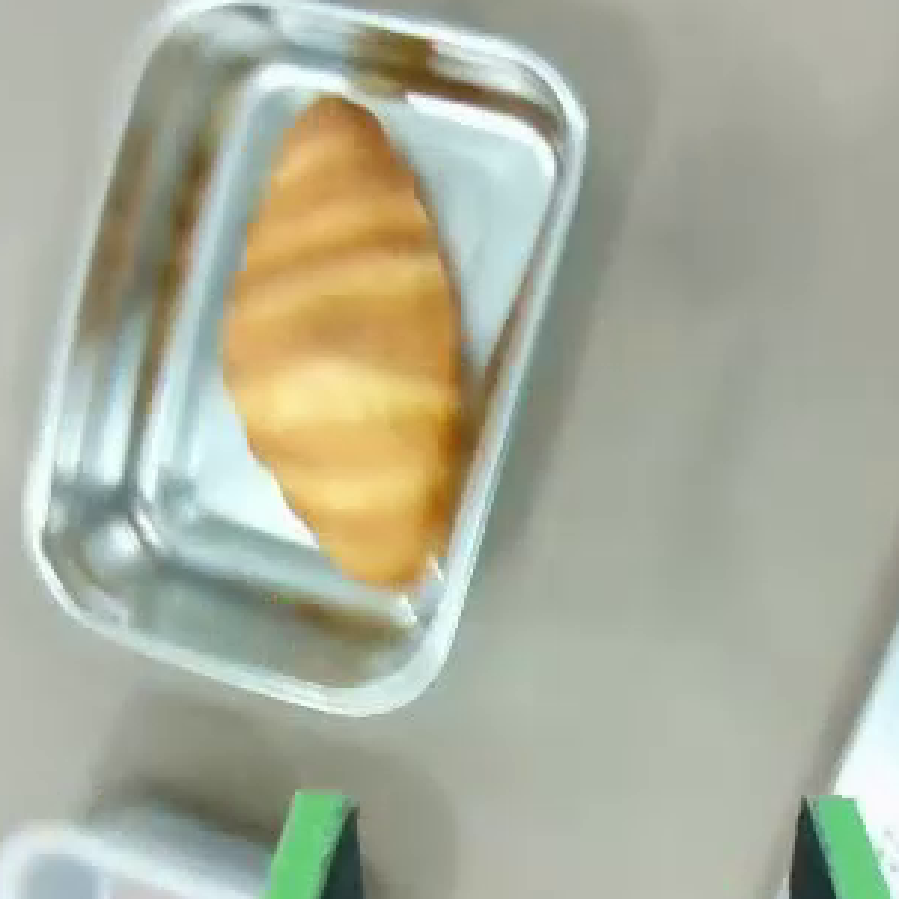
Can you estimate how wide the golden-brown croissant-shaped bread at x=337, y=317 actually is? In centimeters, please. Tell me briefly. Width-wise, the golden-brown croissant-shaped bread at x=337, y=317 comes in at 6.6 centimeters.
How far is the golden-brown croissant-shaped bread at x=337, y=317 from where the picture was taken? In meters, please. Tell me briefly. The golden-brown croissant-shaped bread at x=337, y=317 sits 0.277 meters from the camera.
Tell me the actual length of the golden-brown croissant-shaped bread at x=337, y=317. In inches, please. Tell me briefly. The span of the golden-brown croissant-shaped bread at x=337, y=317 along its longest direction is 5.4 inches.
